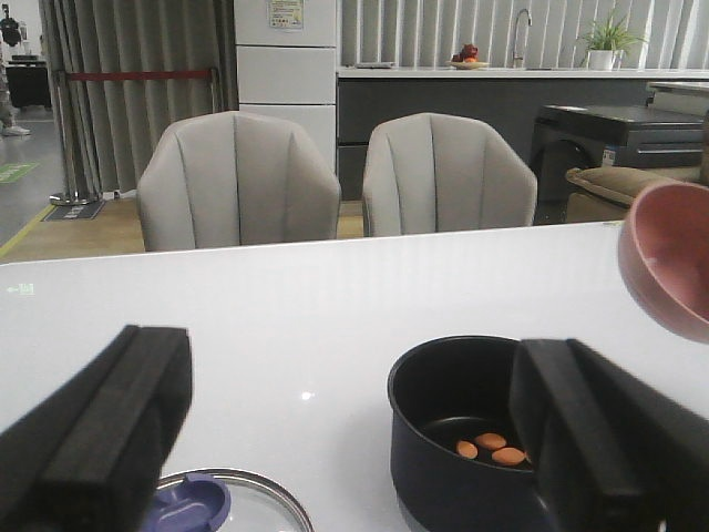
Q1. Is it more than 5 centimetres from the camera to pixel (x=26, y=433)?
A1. Yes

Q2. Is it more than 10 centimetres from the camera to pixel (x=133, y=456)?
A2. No

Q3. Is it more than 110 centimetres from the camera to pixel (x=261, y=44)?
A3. Yes

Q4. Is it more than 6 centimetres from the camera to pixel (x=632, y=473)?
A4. Yes

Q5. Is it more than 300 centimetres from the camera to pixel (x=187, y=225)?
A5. No

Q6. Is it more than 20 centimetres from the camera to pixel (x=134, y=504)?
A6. No

